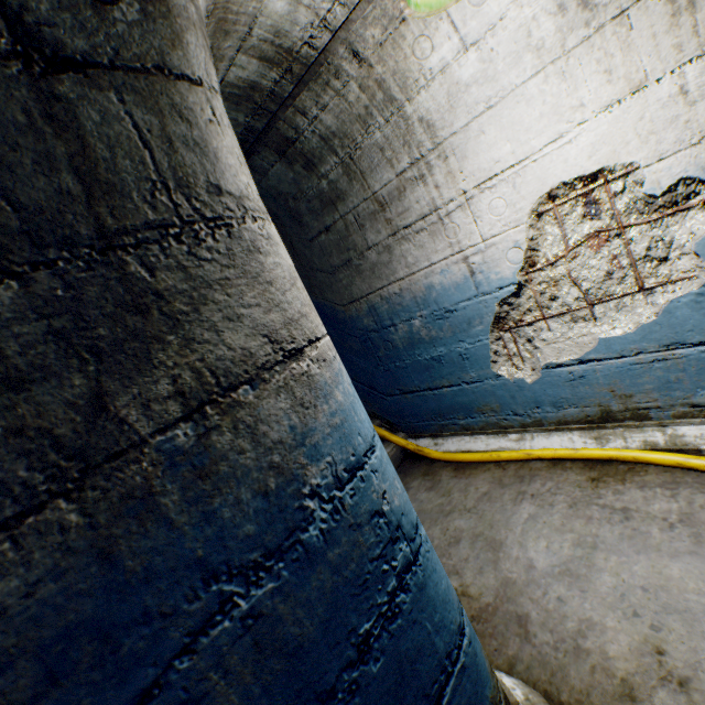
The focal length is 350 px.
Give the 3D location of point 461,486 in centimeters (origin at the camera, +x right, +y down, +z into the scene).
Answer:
(83, 102, 270)

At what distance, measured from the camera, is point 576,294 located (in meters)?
2.14

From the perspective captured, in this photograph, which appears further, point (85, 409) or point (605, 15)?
point (605, 15)

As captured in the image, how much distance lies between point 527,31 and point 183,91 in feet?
6.15

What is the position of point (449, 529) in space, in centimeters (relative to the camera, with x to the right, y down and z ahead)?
(65, 117, 234)

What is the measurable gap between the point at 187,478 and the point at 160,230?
0.48 metres

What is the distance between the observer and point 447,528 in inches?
92.7

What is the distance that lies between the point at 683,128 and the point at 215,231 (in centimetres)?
213

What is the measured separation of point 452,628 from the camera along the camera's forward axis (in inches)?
40.7

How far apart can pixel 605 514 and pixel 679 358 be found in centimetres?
96

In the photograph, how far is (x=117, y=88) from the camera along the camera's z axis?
0.68 meters

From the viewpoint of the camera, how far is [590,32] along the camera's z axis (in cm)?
165

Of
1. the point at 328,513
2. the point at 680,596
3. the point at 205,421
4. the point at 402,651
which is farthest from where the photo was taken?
the point at 680,596

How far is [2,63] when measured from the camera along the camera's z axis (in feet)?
1.86

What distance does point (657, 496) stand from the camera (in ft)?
6.19

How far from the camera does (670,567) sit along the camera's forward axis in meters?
1.54

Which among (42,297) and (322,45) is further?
(322,45)

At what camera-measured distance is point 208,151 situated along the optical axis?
31.7 inches

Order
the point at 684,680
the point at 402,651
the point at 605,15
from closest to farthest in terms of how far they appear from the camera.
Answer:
the point at 402,651
the point at 684,680
the point at 605,15

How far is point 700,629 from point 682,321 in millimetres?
1415

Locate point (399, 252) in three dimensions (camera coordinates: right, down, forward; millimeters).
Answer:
(365, -777, 2748)

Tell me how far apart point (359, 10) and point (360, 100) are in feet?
1.52

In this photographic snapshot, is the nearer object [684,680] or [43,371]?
[43,371]
